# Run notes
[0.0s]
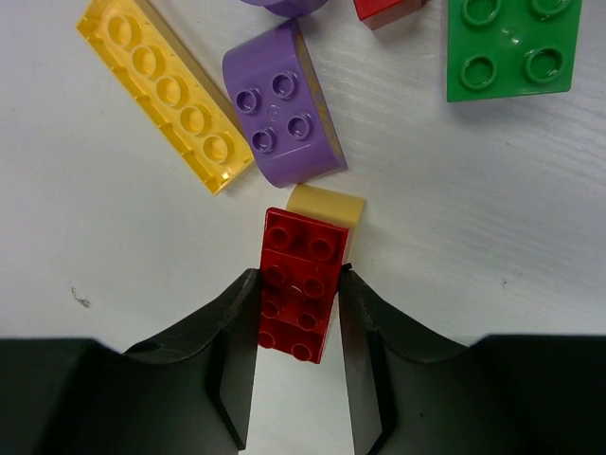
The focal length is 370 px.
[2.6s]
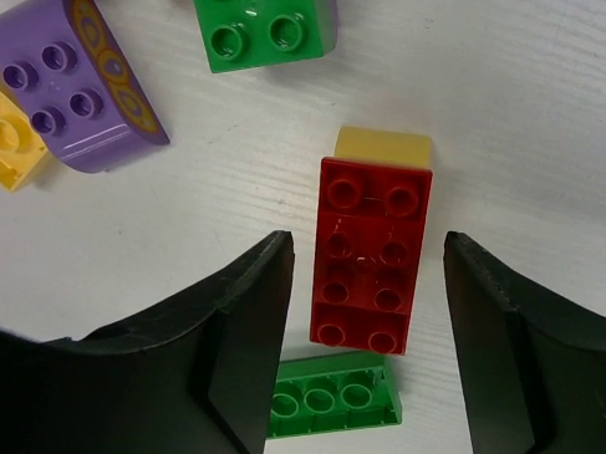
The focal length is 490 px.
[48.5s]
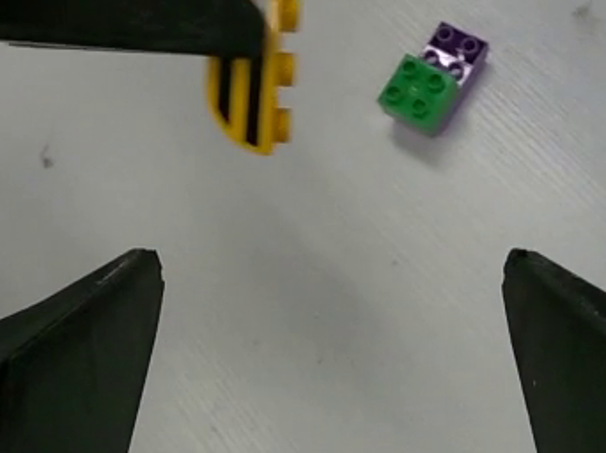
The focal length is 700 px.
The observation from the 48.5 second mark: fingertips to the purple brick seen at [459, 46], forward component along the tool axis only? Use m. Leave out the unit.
0.225
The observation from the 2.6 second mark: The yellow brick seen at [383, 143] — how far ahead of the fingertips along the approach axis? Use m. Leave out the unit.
0.032
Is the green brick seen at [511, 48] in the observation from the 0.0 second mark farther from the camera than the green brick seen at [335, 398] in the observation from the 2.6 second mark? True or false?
false
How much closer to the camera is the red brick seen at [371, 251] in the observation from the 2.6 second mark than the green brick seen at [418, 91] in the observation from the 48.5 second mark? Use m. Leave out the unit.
0.224
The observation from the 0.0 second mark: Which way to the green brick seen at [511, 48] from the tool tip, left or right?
right
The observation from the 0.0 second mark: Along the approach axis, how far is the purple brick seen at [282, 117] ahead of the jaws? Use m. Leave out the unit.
0.042
